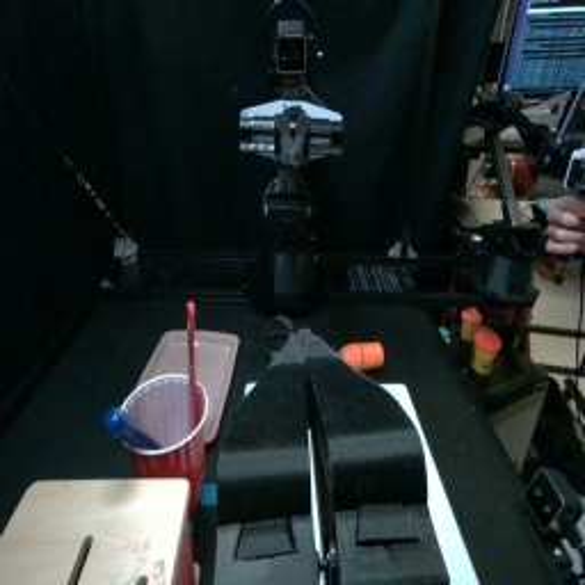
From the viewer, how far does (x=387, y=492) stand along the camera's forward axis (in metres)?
0.07
